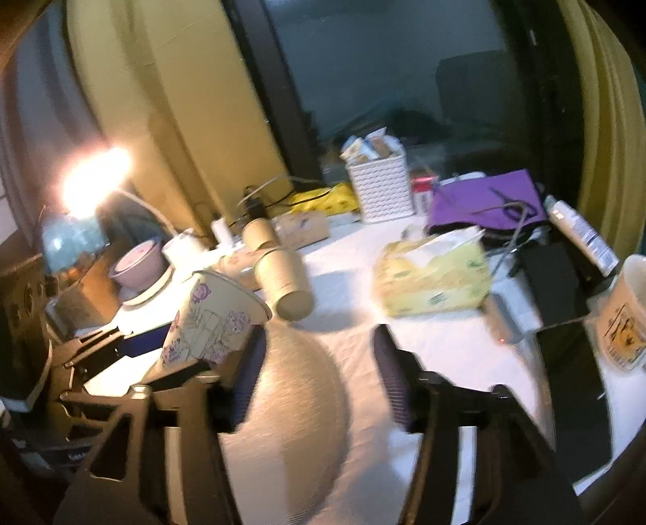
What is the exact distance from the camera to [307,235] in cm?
43.0

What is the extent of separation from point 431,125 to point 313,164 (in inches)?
13.00

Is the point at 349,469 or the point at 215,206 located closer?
the point at 349,469

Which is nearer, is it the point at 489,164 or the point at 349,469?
the point at 349,469

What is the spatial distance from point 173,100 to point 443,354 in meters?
0.598

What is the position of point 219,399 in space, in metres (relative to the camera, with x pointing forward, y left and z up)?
(0.071, 0.034, -0.046)

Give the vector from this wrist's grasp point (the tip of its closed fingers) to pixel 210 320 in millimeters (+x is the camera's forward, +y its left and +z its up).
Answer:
(21, 72, 0)

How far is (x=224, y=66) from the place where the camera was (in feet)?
1.056

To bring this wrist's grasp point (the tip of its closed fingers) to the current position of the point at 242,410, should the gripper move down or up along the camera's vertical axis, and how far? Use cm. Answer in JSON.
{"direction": "down", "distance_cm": 1.7}

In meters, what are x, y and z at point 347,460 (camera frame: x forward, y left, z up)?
(0.159, -0.023, -0.163)

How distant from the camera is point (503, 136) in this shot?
550mm

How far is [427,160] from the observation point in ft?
1.864

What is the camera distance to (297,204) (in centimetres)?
43.5

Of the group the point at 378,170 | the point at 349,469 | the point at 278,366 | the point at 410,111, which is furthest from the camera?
the point at 410,111

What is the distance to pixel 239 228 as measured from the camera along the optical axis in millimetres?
518

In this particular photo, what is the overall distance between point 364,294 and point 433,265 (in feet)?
0.353

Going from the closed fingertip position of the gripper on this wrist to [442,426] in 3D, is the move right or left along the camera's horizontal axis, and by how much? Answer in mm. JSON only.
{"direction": "right", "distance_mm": 34}

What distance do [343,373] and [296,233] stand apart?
0.849 ft

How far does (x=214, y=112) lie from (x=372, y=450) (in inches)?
21.98

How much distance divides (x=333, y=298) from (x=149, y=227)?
0.507m

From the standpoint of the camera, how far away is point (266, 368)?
26.2 centimetres

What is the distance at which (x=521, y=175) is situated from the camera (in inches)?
12.60

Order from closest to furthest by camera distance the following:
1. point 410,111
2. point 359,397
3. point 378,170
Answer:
1. point 359,397
2. point 378,170
3. point 410,111

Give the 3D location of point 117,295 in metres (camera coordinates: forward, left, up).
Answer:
(0.486, 0.527, -0.078)

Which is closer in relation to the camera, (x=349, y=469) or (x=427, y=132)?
(x=349, y=469)

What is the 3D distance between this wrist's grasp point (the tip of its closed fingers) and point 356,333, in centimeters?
15.3

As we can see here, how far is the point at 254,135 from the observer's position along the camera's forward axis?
1.416ft
